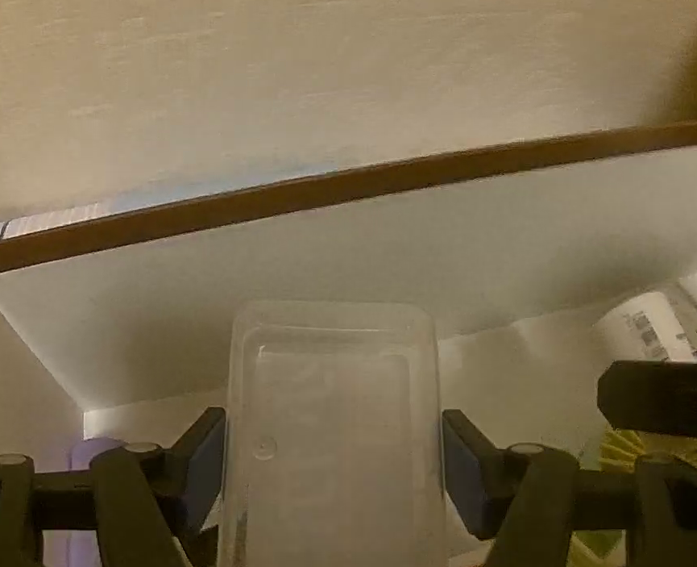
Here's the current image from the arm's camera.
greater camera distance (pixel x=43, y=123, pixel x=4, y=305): Pixel x=43, y=123
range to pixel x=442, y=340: 279 mm
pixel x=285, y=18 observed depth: 277 mm
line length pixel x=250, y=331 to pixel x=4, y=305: 96 mm
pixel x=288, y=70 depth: 302 mm
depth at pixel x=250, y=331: 158 mm
